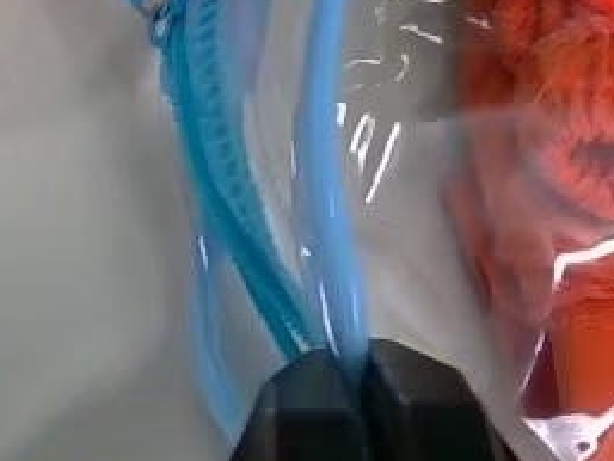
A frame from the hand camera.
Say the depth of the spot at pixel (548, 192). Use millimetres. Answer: 135
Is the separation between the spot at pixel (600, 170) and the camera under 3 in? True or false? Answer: False.
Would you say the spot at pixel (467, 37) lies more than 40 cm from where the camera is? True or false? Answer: False.
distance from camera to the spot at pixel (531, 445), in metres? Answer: 0.136
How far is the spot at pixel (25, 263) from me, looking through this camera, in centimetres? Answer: 13.5
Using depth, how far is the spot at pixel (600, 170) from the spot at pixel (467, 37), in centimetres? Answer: 3.4
